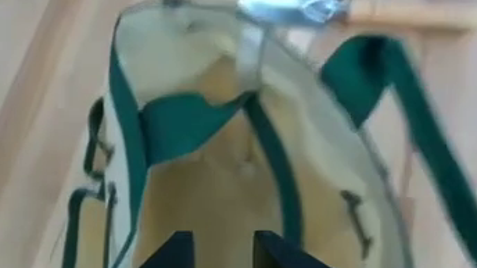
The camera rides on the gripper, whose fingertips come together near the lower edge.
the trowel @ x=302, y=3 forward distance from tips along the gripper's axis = 0.275 m.
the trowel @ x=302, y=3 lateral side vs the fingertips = Right.
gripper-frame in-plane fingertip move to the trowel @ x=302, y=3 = 0.076 m to the right and 0.060 m up.
